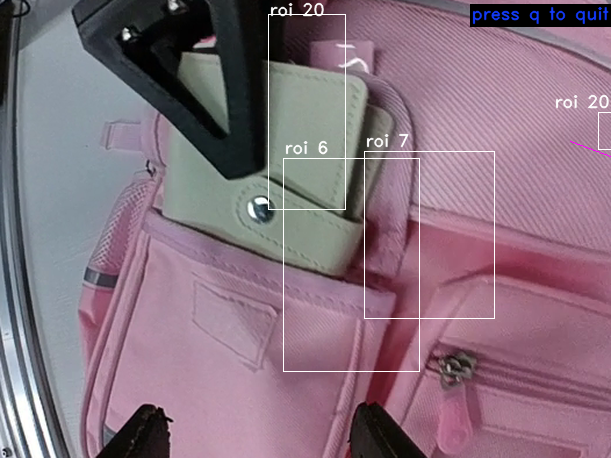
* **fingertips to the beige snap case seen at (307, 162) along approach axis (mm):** 68
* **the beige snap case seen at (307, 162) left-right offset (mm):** 13 right
